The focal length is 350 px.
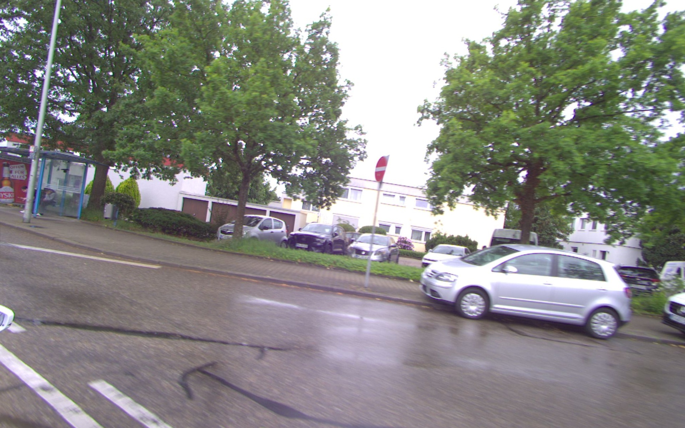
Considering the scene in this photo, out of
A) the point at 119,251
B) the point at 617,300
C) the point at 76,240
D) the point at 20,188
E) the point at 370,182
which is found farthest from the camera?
the point at 370,182

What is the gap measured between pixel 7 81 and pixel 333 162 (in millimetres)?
14481

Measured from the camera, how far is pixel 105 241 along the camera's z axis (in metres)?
9.56

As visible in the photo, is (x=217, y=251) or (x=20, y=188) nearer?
(x=217, y=251)

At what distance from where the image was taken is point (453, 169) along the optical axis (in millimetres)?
10713

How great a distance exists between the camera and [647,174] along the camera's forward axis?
10.0 metres

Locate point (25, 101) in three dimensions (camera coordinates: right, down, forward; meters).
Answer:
(-13.00, -4.79, 14.38)

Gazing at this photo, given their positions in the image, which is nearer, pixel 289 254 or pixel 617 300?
pixel 617 300

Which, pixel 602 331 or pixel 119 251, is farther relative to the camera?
pixel 119 251

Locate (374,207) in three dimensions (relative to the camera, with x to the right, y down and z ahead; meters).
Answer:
(2.76, -1.40, 32.50)

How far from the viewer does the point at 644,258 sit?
3167cm

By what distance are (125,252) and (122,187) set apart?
25.7 metres

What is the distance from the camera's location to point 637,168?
980cm

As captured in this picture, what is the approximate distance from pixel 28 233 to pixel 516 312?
40.5 feet

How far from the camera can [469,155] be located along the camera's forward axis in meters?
10.4

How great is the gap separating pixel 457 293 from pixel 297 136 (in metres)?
6.45

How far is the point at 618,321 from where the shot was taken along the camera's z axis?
6944mm

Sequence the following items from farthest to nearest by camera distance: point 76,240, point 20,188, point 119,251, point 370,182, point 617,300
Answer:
point 370,182 > point 20,188 > point 76,240 > point 119,251 > point 617,300

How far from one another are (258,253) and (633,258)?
3760 centimetres

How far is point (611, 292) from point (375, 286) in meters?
4.76

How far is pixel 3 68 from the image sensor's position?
13.2 metres

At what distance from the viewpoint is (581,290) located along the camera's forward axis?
272 inches

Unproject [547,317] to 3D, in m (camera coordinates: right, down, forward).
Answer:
(4.02, 1.79, 6.97)
